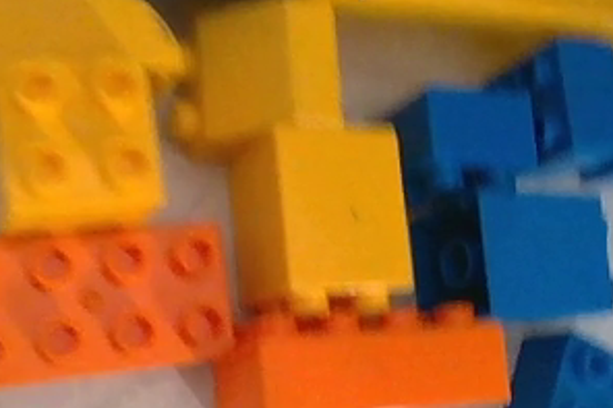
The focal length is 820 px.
Q: The orange brick near 112,301 stays where it is. Does the yellow brick near 315,193 need to be moved left or right to reach it?
A: Left
Q: Is the width of the yellow brick near 315,193 small enough for fingers that open to 3 inches? Reply YES or NO.
A: YES
Q: Tell me whether the orange brick near 112,301 needs to go down or up in the image to reach the yellow brick near 315,193.
A: Up
